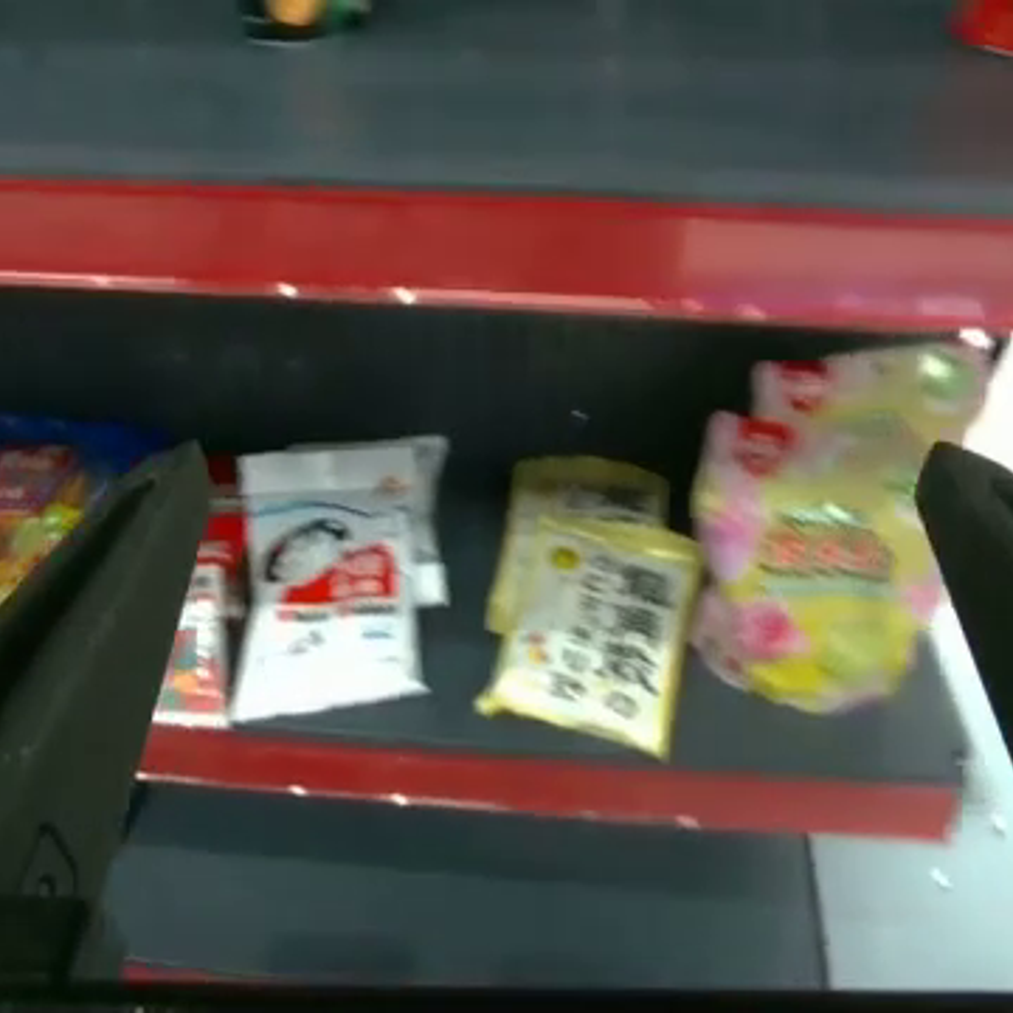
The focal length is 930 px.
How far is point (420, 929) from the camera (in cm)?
96.9
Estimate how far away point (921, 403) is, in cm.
63.4
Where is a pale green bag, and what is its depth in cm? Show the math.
Location: (831, 566)
Endpoints: (782, 704), (857, 351)
Span in pixels = √((857 − 782)² + (704 − 351)²) = 361 px
True span ≈ 25.4 cm
Depth = focal length × true span / span in pixels = 930 × 25.4 / 361 = 65.4 cm
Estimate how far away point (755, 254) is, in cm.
33.7
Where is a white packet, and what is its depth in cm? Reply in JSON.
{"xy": [336, 578], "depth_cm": 71.0}
